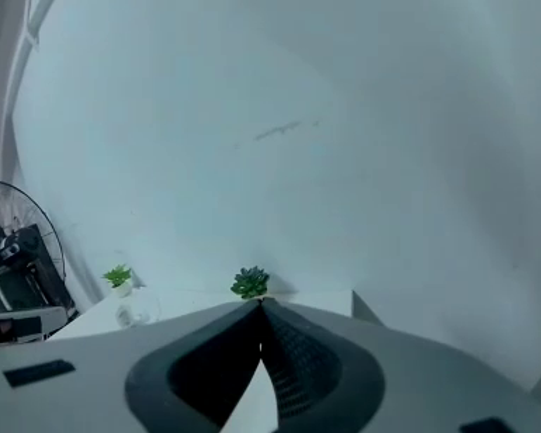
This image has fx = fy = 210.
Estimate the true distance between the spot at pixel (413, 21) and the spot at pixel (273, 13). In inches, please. 8.1 inches
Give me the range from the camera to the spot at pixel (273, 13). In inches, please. 9.5 inches
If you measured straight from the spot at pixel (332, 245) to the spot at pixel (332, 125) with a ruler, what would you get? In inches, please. 7.5 inches
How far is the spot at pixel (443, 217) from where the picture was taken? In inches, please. 10.5 inches
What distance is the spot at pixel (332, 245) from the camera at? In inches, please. 13.7 inches
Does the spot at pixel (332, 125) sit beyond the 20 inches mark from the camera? no
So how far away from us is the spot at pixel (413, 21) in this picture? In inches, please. 7.3 inches
